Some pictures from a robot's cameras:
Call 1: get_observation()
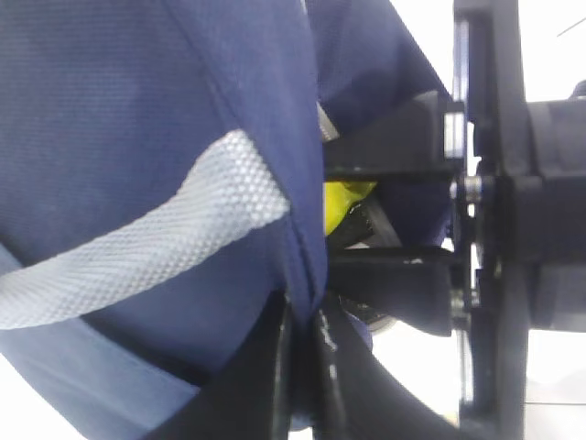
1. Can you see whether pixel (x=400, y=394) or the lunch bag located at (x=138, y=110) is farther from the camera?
lunch bag located at (x=138, y=110)
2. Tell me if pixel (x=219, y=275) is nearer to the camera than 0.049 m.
Nope
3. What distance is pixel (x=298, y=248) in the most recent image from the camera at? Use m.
0.102
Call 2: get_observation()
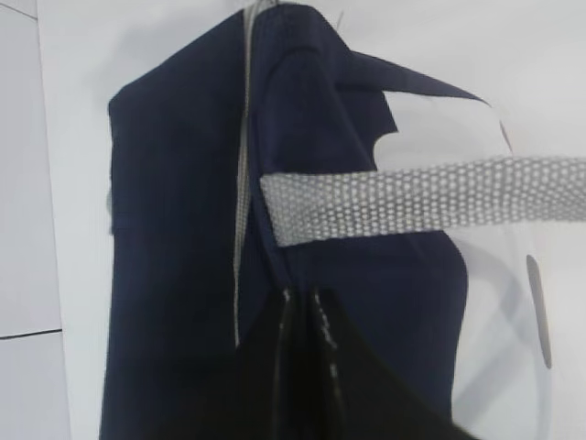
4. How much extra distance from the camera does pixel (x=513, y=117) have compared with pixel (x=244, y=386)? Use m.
0.136
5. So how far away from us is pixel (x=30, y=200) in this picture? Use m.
0.429
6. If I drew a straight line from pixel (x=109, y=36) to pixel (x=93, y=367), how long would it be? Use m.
0.287
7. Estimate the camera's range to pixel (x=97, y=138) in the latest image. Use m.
0.402
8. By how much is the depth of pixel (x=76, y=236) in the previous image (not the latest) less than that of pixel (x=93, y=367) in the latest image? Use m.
0.238
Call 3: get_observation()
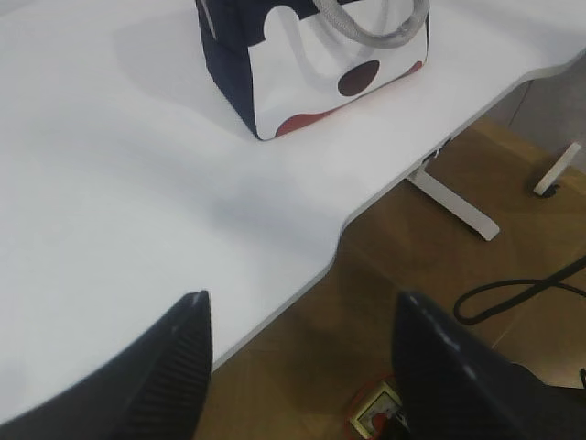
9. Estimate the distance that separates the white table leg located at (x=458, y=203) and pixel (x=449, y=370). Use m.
1.077
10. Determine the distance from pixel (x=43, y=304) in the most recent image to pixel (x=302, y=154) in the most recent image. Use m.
0.228
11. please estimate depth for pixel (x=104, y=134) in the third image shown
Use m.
0.402
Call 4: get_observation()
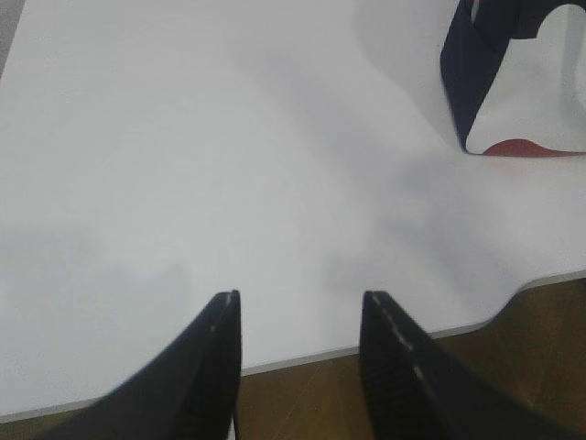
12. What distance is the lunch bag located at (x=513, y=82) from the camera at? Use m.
0.295
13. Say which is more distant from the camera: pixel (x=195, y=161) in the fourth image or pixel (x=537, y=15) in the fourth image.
pixel (x=195, y=161) in the fourth image
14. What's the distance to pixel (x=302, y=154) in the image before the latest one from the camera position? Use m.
0.396
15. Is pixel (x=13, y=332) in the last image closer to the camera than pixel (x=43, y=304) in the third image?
Yep
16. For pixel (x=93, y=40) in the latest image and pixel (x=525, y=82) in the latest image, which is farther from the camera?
pixel (x=93, y=40) in the latest image
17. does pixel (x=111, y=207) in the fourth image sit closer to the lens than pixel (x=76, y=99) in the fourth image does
Yep
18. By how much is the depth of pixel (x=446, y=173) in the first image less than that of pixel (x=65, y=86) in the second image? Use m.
0.311
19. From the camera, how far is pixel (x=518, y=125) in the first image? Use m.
0.114
